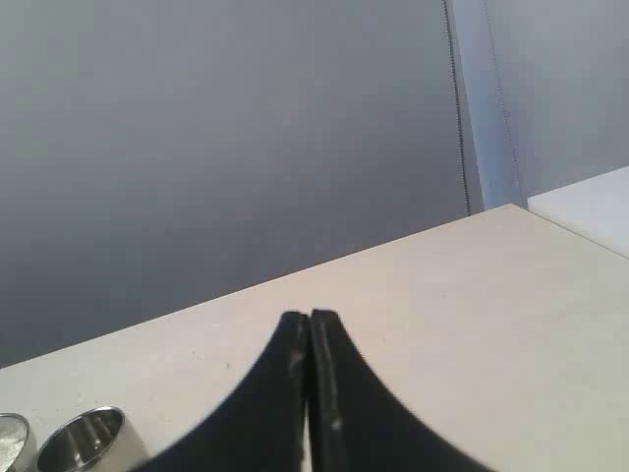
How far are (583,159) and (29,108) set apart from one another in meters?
0.89

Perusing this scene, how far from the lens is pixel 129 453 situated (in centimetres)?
37.0

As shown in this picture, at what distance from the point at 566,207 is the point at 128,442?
54.8 cm

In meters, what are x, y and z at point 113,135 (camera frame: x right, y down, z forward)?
(-0.302, -0.123, 0.739)

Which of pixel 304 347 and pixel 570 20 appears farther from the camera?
pixel 570 20

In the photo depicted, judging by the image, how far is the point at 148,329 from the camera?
63.4cm

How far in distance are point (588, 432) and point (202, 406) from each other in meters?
0.32

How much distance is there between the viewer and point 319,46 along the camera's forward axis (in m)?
0.77

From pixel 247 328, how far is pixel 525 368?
0.30 meters

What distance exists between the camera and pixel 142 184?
30.74 inches

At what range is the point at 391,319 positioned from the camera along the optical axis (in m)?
0.50

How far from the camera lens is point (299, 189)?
0.85 meters

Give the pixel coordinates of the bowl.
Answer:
(11,438)

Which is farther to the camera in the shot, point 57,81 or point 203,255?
point 203,255

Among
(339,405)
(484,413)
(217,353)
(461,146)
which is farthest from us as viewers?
(461,146)

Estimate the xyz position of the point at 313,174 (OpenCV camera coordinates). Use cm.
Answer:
(0.0, -7.3, 84.9)

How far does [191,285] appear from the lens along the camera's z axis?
870mm

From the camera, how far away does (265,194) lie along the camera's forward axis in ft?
2.75
